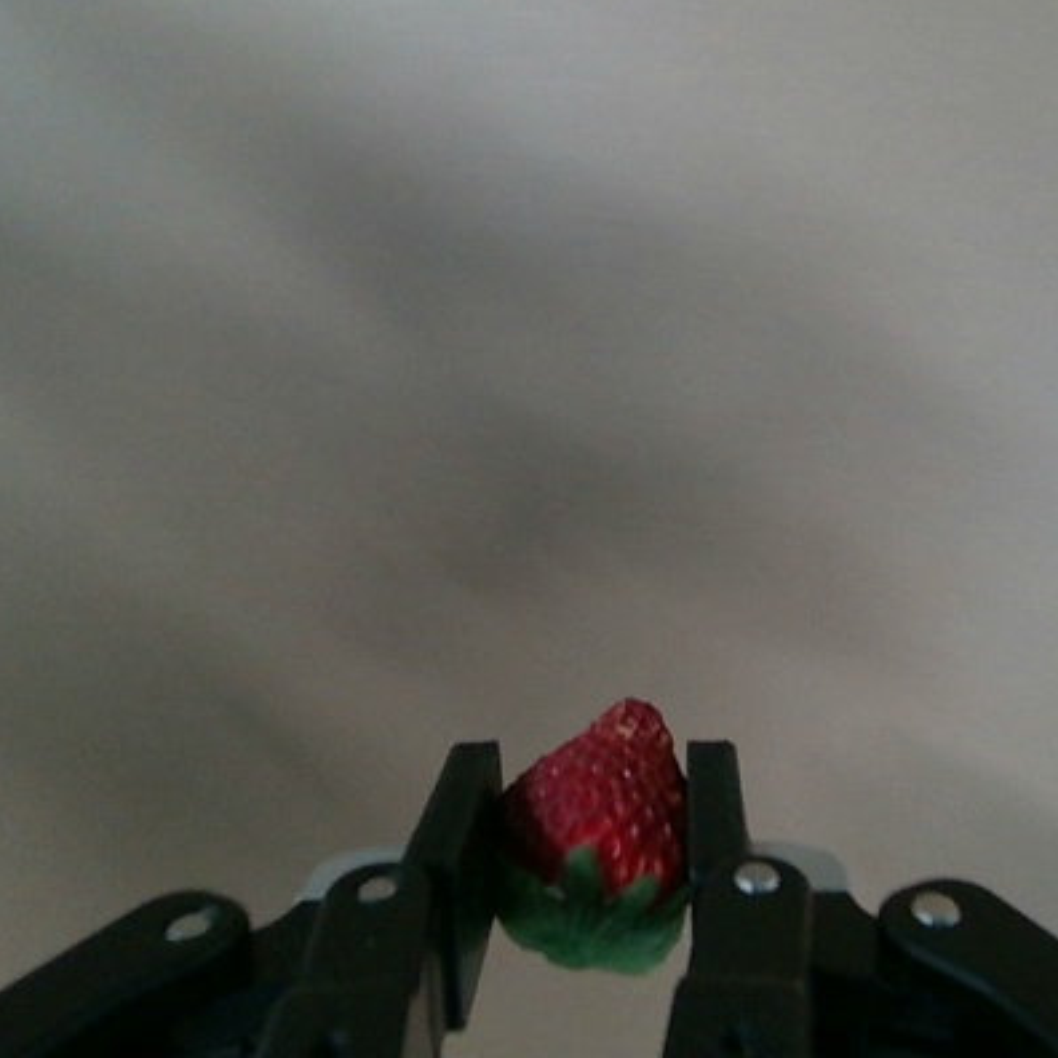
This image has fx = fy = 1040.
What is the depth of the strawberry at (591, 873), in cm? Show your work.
Physical size ≈ 3.2 cm
Opposite edges: (591, 725), (591, 965)
Size in the image = 965 − 725 = 240 px
Distance from the camera = focal length × physical size / size in the image = 1040 × 3.2 / 240 = 13.9 cm
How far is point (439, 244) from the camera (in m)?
0.269
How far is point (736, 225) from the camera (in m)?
0.249
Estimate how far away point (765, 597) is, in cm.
25.1
